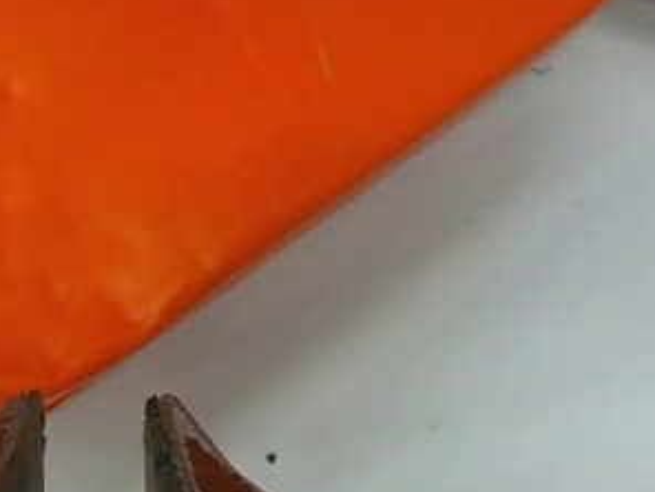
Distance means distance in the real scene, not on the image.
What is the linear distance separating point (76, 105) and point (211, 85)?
27mm

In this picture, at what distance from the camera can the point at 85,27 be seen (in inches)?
7.37

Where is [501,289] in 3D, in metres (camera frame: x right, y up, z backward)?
(0.044, -0.012, -0.275)

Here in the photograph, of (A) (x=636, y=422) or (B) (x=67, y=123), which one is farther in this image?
(A) (x=636, y=422)

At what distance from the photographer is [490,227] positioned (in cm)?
27.8

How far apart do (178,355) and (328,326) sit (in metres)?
0.041

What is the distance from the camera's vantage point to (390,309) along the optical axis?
264mm

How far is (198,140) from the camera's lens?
18.8cm

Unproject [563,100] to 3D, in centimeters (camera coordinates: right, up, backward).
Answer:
(6.3, 4.0, -29.3)

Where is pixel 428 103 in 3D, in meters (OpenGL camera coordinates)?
(0.019, 0.028, -0.205)

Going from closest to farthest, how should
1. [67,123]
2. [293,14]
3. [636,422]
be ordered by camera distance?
1. [67,123]
2. [293,14]
3. [636,422]

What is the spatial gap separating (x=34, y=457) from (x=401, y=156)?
4.43 inches

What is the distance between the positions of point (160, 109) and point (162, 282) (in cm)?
3.5

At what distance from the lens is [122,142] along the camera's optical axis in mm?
183

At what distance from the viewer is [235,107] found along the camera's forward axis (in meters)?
0.192

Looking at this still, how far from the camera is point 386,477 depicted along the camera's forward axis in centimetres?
25.4

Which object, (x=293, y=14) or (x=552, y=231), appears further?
(x=552, y=231)

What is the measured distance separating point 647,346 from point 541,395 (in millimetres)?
34

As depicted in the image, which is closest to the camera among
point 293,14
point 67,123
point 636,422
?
point 67,123

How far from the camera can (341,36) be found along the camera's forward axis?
0.204 m

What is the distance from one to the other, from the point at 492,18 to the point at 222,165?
0.067 meters

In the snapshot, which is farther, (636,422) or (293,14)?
(636,422)

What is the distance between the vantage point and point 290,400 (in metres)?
0.251
